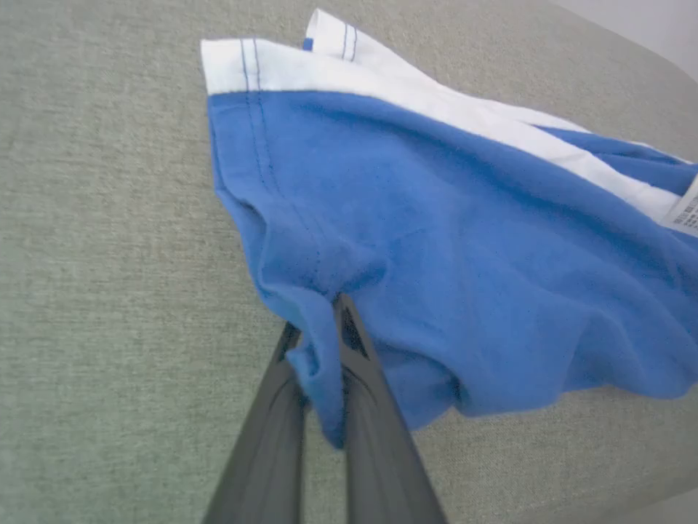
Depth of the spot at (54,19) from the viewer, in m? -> 0.149 m
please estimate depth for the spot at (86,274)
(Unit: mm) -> 116 mm
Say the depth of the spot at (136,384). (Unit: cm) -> 11.2 cm
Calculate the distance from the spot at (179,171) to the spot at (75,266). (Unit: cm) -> 5.0 cm
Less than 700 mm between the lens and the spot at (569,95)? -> yes
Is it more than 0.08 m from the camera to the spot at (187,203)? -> yes
